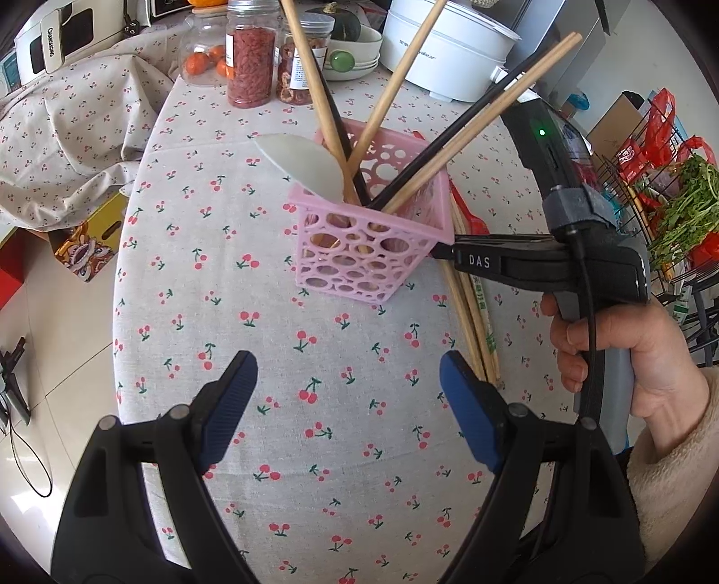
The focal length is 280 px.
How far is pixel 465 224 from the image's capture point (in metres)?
0.256

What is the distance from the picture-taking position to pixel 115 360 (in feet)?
0.483

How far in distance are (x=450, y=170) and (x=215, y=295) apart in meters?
0.288

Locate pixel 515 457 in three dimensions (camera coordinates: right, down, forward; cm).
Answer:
(4.3, 4.5, 5.1)

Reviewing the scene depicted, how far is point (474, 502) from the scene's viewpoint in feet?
0.501

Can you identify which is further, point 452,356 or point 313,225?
point 313,225

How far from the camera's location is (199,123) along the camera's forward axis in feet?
0.821

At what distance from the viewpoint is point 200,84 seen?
278 millimetres

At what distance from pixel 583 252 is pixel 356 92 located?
364mm

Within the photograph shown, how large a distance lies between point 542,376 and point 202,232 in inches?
13.28

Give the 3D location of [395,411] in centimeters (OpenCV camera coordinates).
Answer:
(3.4, 9.1, 17.8)

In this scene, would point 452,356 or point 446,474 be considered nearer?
point 452,356

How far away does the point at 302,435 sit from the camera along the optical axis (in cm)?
16.0

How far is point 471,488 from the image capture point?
0.519 ft

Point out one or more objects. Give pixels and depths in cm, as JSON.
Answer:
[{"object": "white spoon", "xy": [301, 163], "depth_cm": 8.4}, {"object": "pink perforated basket", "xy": [369, 247], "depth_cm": 14.4}, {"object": "worktop", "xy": [269, 341], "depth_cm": 18.2}]

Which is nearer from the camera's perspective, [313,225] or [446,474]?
[313,225]

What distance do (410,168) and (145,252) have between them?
0.213 metres

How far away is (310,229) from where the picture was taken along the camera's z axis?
13.5 cm
